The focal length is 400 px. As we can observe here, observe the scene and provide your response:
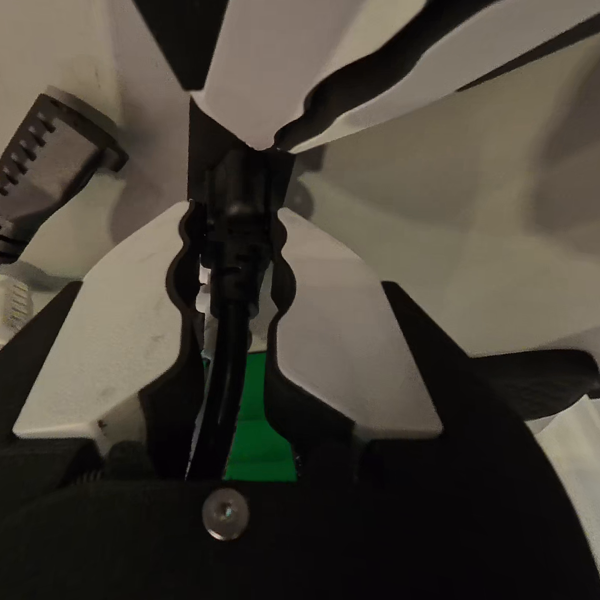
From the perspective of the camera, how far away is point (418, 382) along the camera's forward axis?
0.08 meters

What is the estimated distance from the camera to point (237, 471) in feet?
0.86

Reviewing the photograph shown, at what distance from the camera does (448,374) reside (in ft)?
0.26

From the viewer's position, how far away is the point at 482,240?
0.752 ft

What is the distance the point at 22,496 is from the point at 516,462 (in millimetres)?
71

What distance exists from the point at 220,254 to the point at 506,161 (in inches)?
5.55

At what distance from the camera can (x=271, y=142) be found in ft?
0.33

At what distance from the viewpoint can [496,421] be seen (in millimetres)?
74

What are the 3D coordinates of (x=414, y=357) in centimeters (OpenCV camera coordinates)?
(2.1, 1.0, 8.2)

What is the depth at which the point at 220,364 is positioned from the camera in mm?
105

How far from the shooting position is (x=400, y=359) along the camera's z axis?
0.08m

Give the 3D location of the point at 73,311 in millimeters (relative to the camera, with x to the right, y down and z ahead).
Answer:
(-49, 2, 80)

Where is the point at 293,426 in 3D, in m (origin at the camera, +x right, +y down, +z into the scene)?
(-0.002, 0.022, 0.077)

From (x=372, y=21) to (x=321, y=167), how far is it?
0.397 feet

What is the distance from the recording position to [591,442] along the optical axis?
7.641 ft
